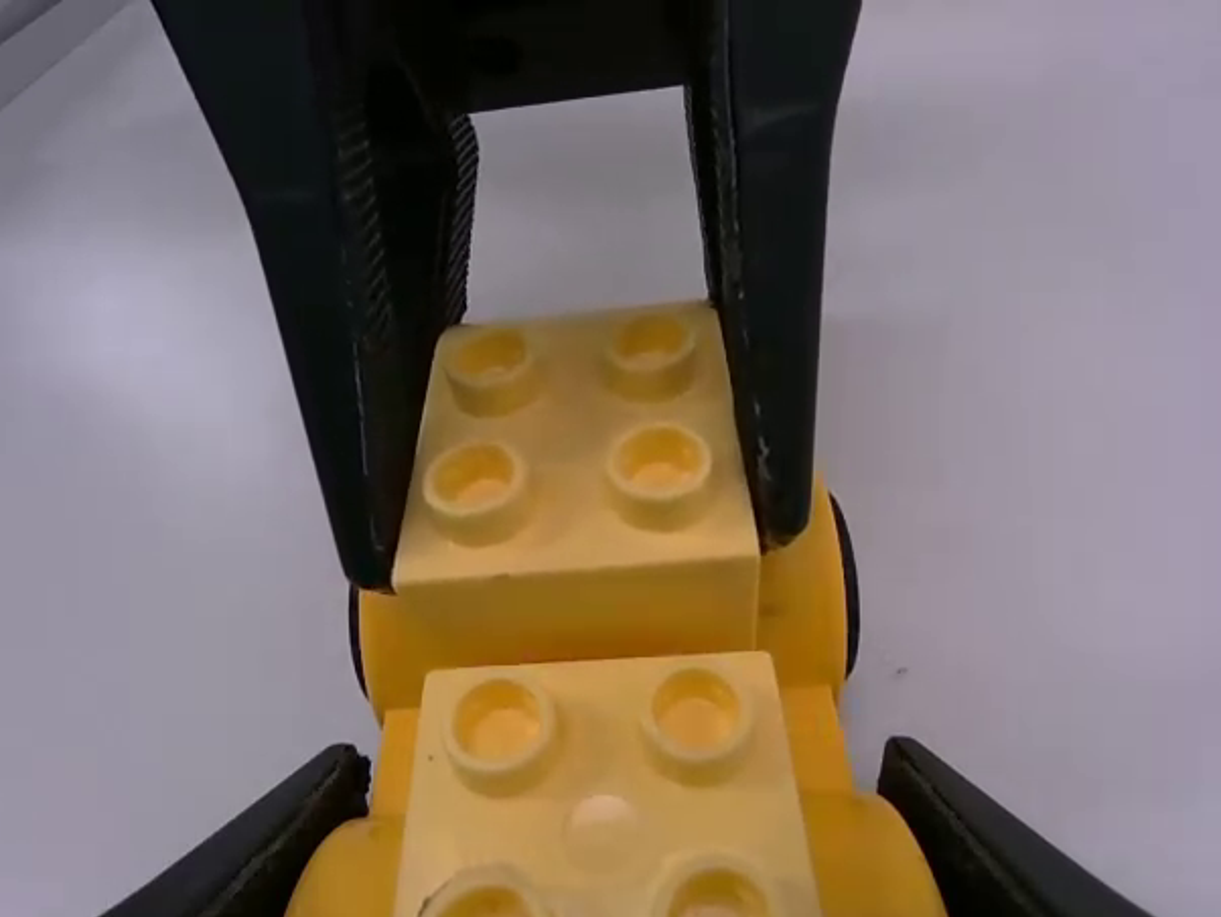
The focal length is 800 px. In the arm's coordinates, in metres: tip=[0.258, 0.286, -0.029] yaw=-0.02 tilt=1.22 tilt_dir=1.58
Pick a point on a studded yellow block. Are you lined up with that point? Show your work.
Studded yellow block: at (579, 528)
Going straight down, the gripper lands at: (624, 787)
Gap right in the image ≈ -0.001 m
Gap up in the image ≈ 0.009 m
Image right, in the arm's axes = (cos(yaw), sin(yaw)) = (cos(-0.02), sin(-0.02)) = (1.000, -0.020)
Image up, in the arm's axes = (-sin(yaw), cos(yaw)) = (0.020, 1.000)
Move = gap right · image right + gap up · image up = -0.001 · (1.000, -0.020) + 0.009 · (0.020, 1.000) = (-0.001, 0.009) m
Target = tip + move = (0.258, 0.286) + (-0.001, 0.009) = (0.257, 0.295) m
Length of the move = √((-0.001)² + 0.009²) = 0.009 m
Lined up (within 0.02 m)? 0.009 < 0.02, so yes
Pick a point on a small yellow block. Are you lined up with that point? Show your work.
Small yellow block: at (605, 822)
Going straight down, the gripper lands at: (624, 787)
Gap right in the image ≈ 0.001 m
Gap up in the image ≈ -0.017 m
Image right, in the arm's axes = (cos(yaw), sin(yaw)) = (cos(-0.02), sin(-0.02)) = (1.000, -0.020)
Image up, in the arm's axes = (-sin(yaw), cos(yaw)) = (0.020, 1.000)
Move = gap right · image right + gap up · image up = 0.001 · (1.000, -0.020) + (-0.017) · (0.020, 1.000) = (0.001, -0.017) m
Target = tip + move = (0.258, 0.286) + (0.001, -0.017) = (0.259, 0.269) m
Length of the move = √(0.001² + (-0.017)²) = 0.017 m
Lined up (within 0.02 m)? 0.017 < 0.02, so yes
